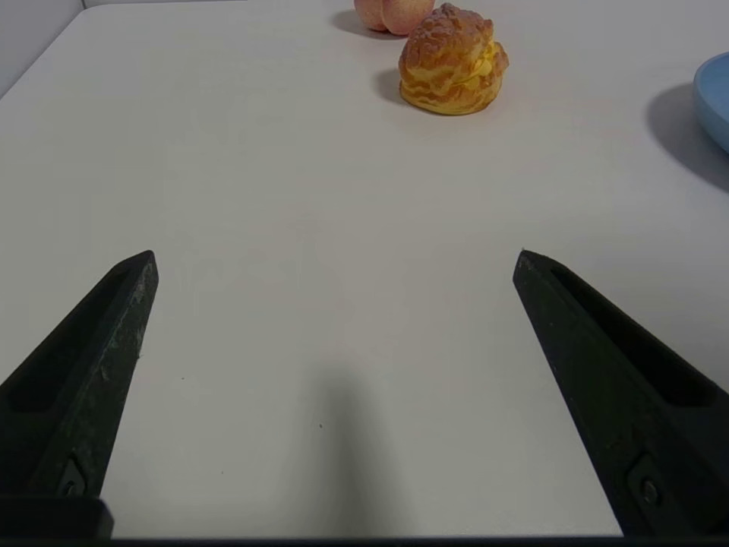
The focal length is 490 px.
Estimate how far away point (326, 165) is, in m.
0.313
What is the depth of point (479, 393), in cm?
19.7
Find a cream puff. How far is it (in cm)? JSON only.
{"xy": [452, 61], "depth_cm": 32.5}
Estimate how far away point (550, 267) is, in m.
0.114
